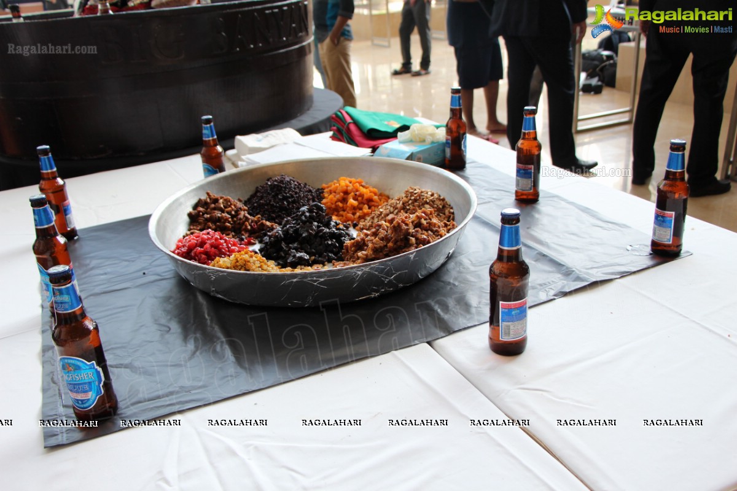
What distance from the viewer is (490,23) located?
3465mm

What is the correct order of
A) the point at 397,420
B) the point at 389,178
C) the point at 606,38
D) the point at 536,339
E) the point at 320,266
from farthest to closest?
1. the point at 606,38
2. the point at 389,178
3. the point at 320,266
4. the point at 536,339
5. the point at 397,420

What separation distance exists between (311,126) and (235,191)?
1.34 meters

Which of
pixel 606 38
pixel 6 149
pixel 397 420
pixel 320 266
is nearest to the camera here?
pixel 397 420

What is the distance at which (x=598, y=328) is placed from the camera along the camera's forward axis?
1008mm

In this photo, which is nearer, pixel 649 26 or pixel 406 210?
pixel 406 210

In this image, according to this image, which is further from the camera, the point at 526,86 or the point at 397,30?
the point at 397,30

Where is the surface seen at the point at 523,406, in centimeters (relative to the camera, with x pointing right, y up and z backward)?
(22, -23, -84)

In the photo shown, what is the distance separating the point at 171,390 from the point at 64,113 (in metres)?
1.94

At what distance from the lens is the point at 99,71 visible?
238 cm

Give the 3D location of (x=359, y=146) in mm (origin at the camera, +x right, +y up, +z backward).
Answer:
(-29, 325, -1939)

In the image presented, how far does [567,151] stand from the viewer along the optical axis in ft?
10.4

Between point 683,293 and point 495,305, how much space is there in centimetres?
41

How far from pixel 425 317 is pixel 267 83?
201 centimetres

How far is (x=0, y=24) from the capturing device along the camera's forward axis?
2295mm

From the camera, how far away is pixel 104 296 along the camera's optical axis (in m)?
1.21

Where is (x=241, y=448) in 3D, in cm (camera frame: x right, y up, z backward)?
(-17, -28, -81)

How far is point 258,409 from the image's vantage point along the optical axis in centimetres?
88

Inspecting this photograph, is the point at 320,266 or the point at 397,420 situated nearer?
the point at 397,420

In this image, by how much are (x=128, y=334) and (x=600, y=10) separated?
3.72 meters

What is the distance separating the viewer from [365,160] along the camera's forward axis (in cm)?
160

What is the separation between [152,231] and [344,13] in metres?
3.13

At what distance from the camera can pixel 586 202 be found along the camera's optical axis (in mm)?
1520
